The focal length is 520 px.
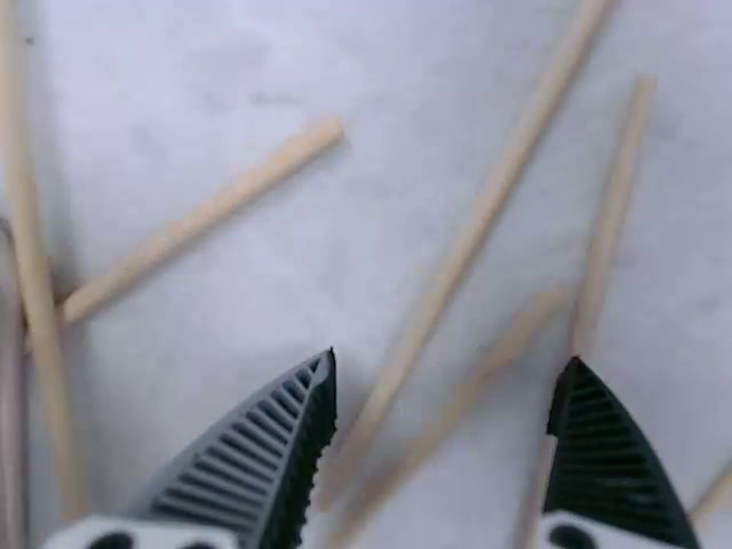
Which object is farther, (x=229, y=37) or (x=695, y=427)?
(x=695, y=427)

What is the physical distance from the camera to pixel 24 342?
123 mm

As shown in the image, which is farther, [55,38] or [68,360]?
[68,360]

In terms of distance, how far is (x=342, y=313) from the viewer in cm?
12.5

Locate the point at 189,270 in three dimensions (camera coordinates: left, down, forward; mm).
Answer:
(42, -1, 121)

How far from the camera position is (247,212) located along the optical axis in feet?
0.378

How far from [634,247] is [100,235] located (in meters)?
0.121

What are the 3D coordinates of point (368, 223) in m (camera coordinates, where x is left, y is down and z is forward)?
(0.000, -0.012, 0.116)

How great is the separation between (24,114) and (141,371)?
0.065 meters

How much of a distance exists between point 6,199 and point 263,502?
0.088m

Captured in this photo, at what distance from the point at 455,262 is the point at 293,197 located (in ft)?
0.131

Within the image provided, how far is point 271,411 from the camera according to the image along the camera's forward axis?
0.105 meters

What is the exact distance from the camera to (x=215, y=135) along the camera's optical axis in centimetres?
10.9

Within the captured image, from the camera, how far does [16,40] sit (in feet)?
0.333

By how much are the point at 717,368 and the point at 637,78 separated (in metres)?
0.076

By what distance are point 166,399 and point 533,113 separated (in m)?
0.114

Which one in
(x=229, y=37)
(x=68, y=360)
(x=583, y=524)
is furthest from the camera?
(x=68, y=360)

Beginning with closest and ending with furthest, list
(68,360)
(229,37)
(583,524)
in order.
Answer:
(583,524) < (229,37) < (68,360)

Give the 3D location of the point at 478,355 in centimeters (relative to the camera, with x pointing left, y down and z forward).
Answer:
(-2.8, 2.0, 13.0)

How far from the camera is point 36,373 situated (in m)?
0.129

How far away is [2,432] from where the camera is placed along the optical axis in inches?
4.96

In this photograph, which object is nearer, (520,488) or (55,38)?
(55,38)

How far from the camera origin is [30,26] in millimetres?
101
